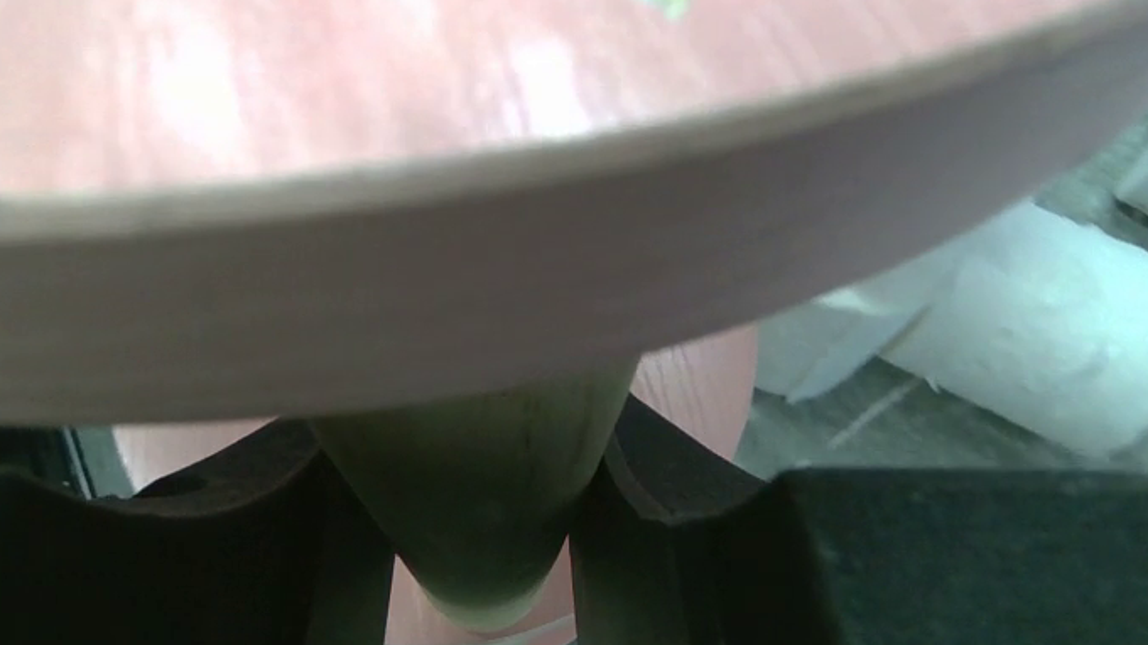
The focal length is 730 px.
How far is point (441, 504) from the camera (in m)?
0.084
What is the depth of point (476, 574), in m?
0.103
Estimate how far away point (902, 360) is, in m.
0.352
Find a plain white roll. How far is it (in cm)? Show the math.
Location: (1066, 333)
Edges: (1012, 422), (1102, 232)
Size in pixels = √((1102 − 1012)² + (422 − 232)²) = 210 px
Physical size ≈ 10.0 cm
Depth = focal length × physical size / size in pixels = 730 × 10.0 / 210 = 34.8 cm
